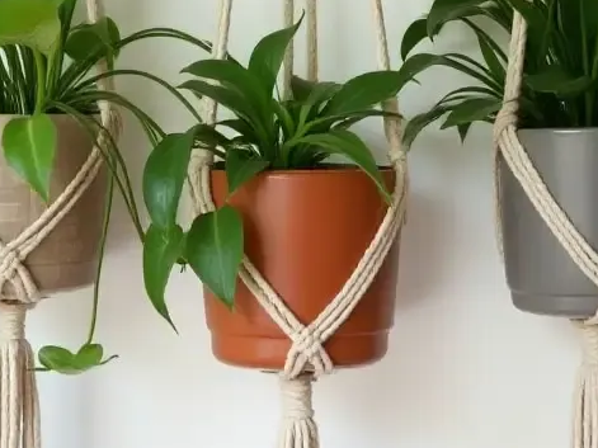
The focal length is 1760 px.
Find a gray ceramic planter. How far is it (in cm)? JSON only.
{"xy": [597, 215], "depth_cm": 119.5}
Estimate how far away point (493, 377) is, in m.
1.339
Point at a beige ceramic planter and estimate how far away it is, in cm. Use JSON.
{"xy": [10, 204], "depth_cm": 118.8}
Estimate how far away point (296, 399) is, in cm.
122.1
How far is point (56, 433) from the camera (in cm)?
132.8
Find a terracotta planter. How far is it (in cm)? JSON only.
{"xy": [306, 264], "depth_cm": 117.9}
